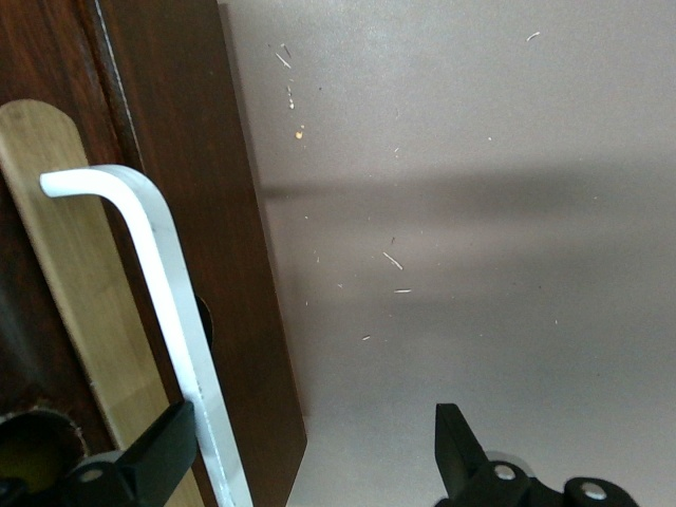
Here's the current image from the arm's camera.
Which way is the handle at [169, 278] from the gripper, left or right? left
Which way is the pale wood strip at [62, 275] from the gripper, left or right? left
